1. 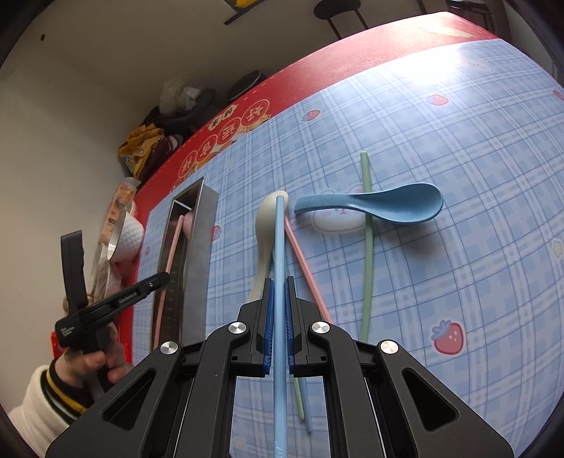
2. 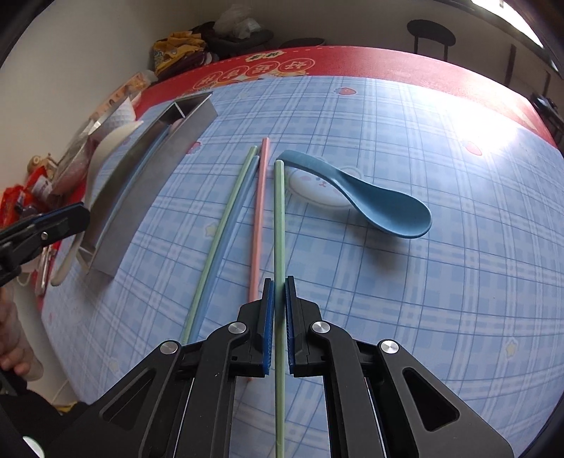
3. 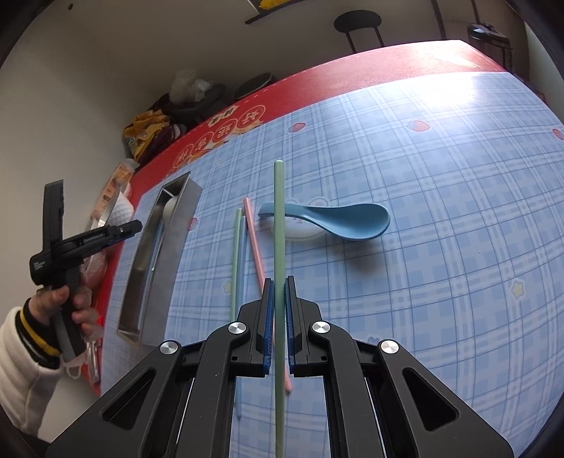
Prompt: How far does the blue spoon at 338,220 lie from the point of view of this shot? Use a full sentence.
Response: The distance between the lens and the blue spoon at 338,220 is 18.9 centimetres.

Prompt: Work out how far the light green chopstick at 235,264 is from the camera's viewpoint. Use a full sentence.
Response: The light green chopstick at 235,264 has a depth from the camera of 23.3 centimetres.

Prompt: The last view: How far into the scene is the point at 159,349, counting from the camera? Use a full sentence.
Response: The point at 159,349 has a depth from the camera of 6.2 centimetres.

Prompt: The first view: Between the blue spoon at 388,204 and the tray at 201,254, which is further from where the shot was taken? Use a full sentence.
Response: Measured from the camera, the farther of the tray at 201,254 and the blue spoon at 388,204 is the tray.

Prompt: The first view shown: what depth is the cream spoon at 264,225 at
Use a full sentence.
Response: Relative to the camera, the cream spoon at 264,225 sits at a depth of 22.8 centimetres.

